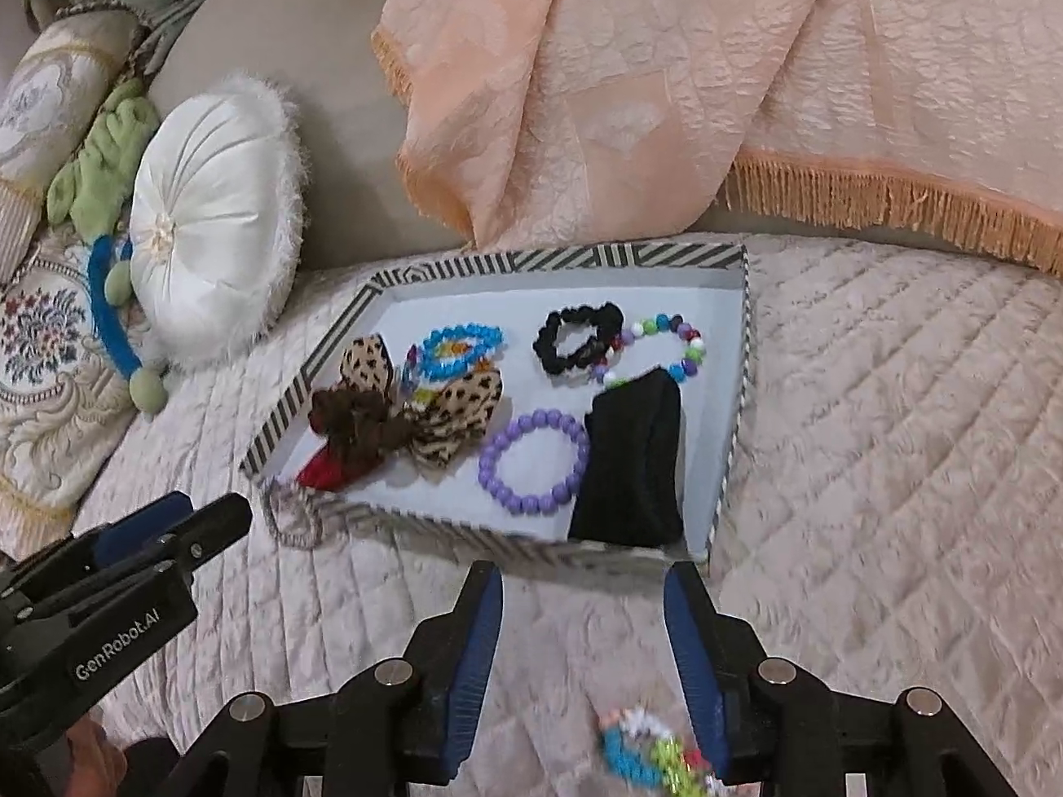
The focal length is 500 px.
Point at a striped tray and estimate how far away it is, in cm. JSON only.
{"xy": [699, 280], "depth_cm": 33.8}
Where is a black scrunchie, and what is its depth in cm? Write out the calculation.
Position in the image: (604, 320)
Opposite edges: (532, 349), (622, 327)
Apparent size = sqrt((622 - 532)**2 + (349 - 327)**2) = 93 px
Physical size ~ 6.2 cm
Distance = focal length * physical size / apparent size = 500 * 6.2 / 93 = 33.3 cm
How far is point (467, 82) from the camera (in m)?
0.330
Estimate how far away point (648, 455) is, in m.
0.216
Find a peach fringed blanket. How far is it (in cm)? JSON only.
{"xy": [708, 26], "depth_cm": 25.0}
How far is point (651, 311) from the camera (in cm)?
34.0
